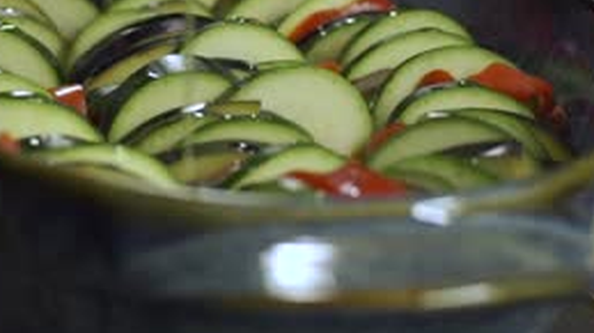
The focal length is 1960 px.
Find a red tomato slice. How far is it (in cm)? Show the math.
Pixel: (352, 182)
Opposite edges: (290, 175), (404, 187)
Span in pixels = sqrt((404 - 290)**2 + (187 - 175)**2) = 115 px
Physical span ~ 3.5 cm
Distance from the camera = focal length * physical span / span in pixels = 1960 * 3.5 / 115 = 59.7 cm
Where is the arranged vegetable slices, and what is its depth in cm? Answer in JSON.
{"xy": [221, 74], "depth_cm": 68.4}
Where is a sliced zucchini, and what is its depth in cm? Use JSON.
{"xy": [12, 118], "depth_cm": 63.5}
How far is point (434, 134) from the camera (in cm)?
63.6
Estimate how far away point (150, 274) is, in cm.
54.5
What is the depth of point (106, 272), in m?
0.555
